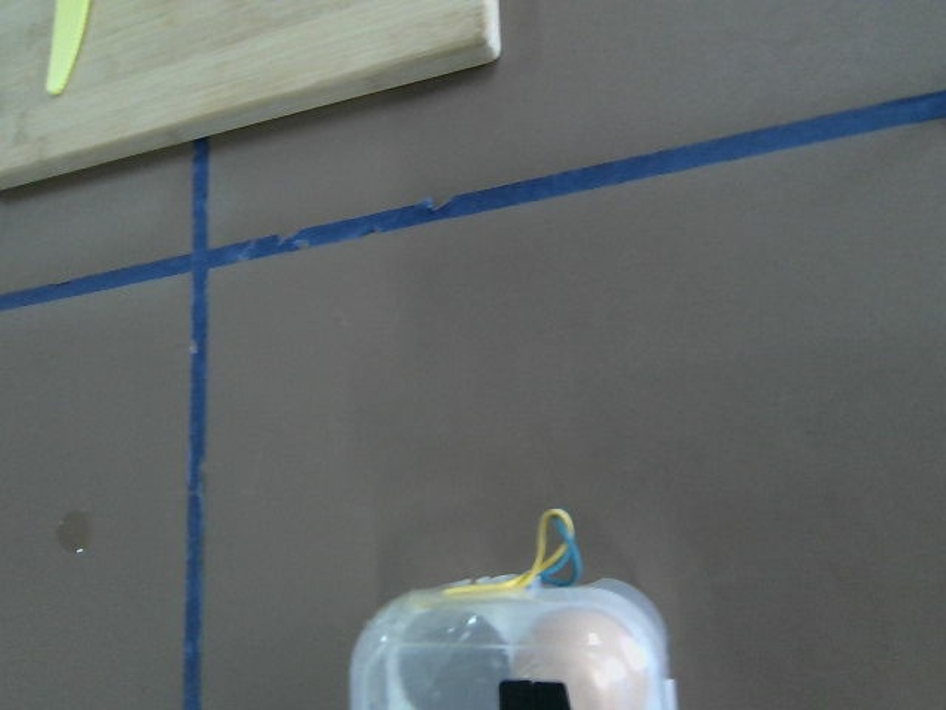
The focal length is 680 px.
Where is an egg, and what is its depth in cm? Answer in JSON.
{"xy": [583, 650], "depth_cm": 21.8}
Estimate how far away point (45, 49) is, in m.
0.393
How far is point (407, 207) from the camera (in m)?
0.315
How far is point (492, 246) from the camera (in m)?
0.298
